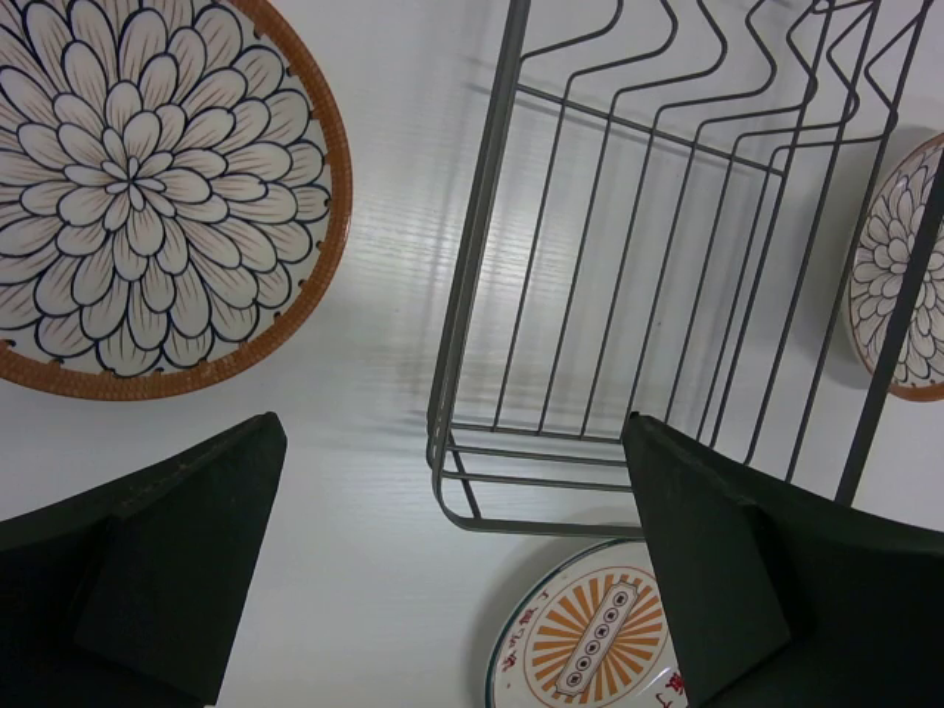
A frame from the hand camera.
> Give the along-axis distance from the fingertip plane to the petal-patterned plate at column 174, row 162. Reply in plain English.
The petal-patterned plate at column 174, row 162: 17.2cm.
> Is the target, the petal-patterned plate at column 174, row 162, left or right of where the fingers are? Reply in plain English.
I'd say left.
